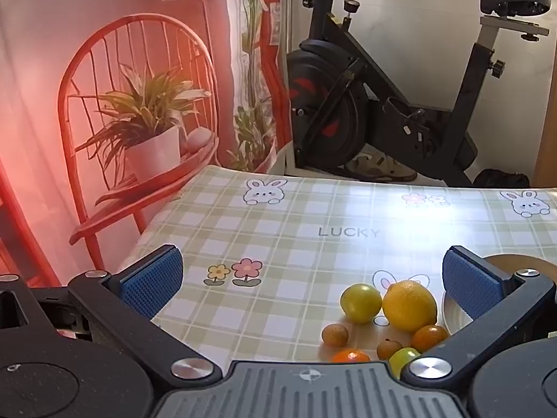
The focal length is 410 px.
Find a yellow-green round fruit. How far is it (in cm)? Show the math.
Location: (361, 303)
Opposite edges: (339, 303), (382, 303)
Apparent size = 382 − 339 = 43 px
Physical size ≈ 4.7 cm
Depth = focal length × physical size / apparent size = 410 × 4.7 / 43 = 44.8 cm
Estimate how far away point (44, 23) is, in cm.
52.9
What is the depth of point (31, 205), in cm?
55.9
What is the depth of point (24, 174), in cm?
54.2
